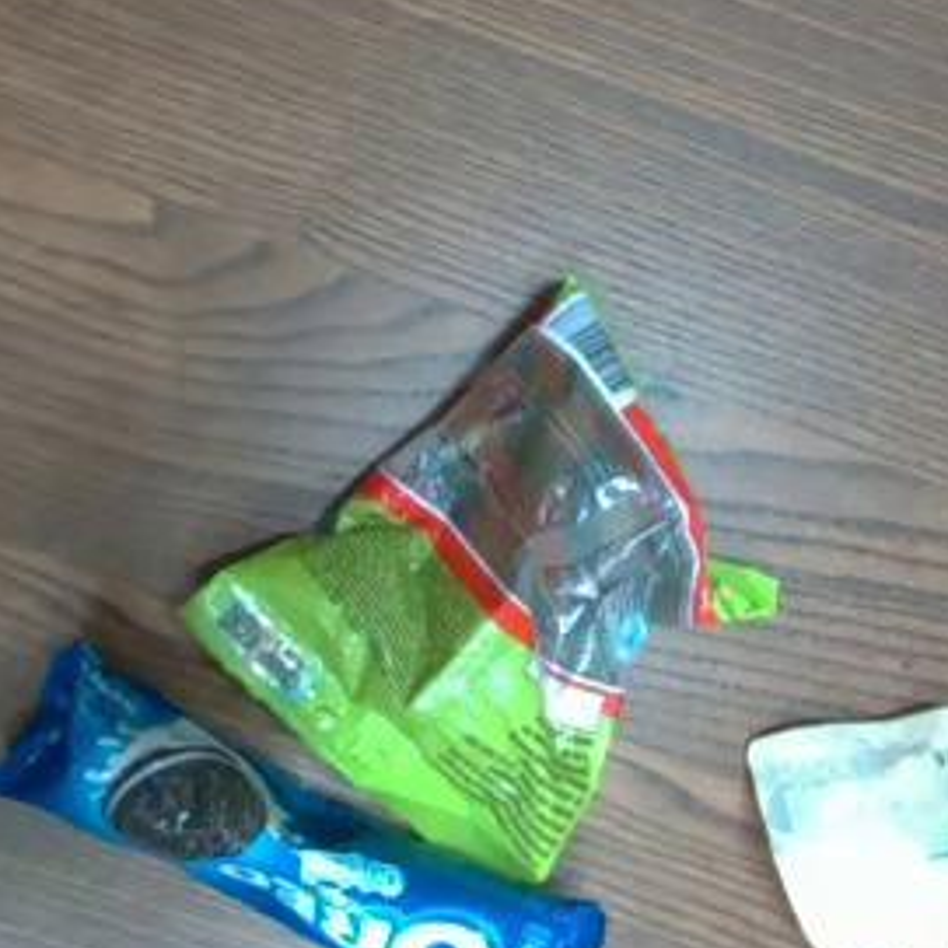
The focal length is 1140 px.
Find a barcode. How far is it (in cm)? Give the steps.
Pixel: (575, 327)
Opposite edges: (563, 309), (635, 385)
Size in the image = √((635 - 563)² + (385 - 309)²) = 105 px
Physical size ≈ 3.3 cm
Depth = focal length · physical size / size in the image = 1140 · 3.3 / 105 = 35.8 cm
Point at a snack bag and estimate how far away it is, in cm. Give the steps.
Pixel: (435, 631)
Opposite edges: (336, 764), (680, 477)
Size in the image = √((680 - 336)² + (764 - 477)²) = 448 px
Physical size ≈ 13.8 cm
Depth = focal length · physical size / size in the image = 1140 · 13.8 / 448 = 35.1 cm
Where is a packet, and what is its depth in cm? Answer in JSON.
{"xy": [893, 795], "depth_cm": 38.7}
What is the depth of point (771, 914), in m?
0.39
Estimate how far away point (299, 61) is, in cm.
37.9
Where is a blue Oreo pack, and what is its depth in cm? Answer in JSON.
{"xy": [467, 939], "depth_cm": 34.1}
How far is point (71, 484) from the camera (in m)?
0.37
